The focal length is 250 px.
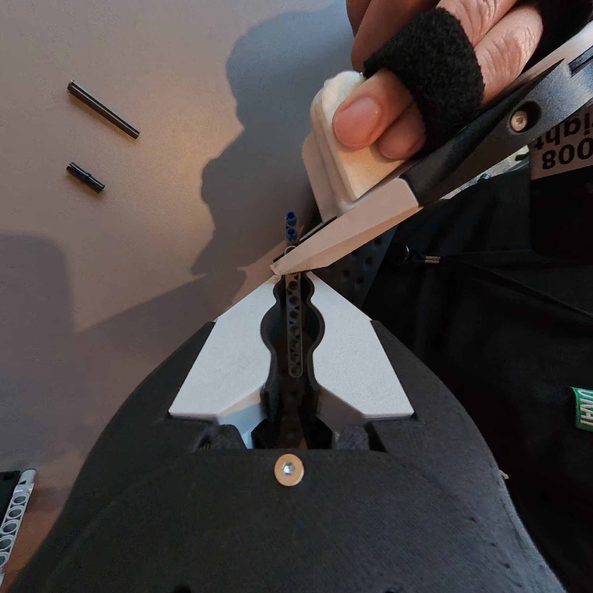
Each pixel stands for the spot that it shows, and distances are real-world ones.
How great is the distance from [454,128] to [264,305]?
3.73 inches

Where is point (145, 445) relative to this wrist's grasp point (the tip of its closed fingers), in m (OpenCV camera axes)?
(-0.035, 0.049, -0.095)

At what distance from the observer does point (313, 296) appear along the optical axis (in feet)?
0.36

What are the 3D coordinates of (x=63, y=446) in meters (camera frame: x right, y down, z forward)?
(-0.156, 0.101, 0.167)

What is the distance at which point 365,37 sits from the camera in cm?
10.5

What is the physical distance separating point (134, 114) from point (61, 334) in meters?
0.14

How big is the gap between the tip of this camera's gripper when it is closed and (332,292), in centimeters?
4.5

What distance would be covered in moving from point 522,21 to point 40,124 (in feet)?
0.67

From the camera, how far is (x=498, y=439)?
0.24 metres

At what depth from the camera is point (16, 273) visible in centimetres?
13.2

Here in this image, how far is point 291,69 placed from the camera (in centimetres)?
17.7

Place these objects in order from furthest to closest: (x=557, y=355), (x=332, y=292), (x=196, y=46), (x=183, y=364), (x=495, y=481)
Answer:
1. (x=557, y=355)
2. (x=196, y=46)
3. (x=332, y=292)
4. (x=183, y=364)
5. (x=495, y=481)

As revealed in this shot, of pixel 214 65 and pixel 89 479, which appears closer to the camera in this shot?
pixel 89 479

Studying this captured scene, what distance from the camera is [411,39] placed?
0.254 ft

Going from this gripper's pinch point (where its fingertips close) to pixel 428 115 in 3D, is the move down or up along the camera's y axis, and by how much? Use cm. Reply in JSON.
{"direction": "up", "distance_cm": 4.7}

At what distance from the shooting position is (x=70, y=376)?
0.518ft

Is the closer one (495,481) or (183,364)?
(495,481)

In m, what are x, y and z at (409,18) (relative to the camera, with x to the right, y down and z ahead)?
(0.042, -0.103, 0.093)

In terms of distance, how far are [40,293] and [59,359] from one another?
4.2 cm

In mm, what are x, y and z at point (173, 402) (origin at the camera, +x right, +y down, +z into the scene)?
(-33, 29, 67)

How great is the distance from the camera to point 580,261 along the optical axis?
22.5cm

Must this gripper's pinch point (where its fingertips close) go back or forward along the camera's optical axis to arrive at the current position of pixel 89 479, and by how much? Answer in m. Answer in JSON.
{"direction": "back", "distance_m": 0.100}

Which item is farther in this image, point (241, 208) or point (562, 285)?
point (562, 285)

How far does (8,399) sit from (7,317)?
0.05m

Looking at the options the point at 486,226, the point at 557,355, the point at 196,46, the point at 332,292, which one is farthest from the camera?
the point at 486,226

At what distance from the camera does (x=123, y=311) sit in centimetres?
16.4

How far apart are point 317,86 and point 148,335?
0.23 metres
